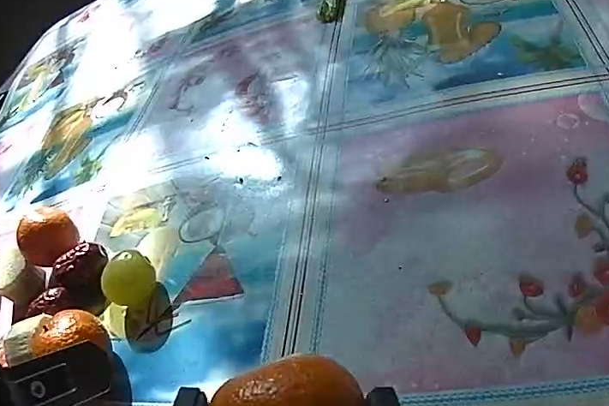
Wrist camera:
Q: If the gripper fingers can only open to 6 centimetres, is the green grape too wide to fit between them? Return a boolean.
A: False
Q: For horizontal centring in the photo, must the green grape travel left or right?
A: Right.
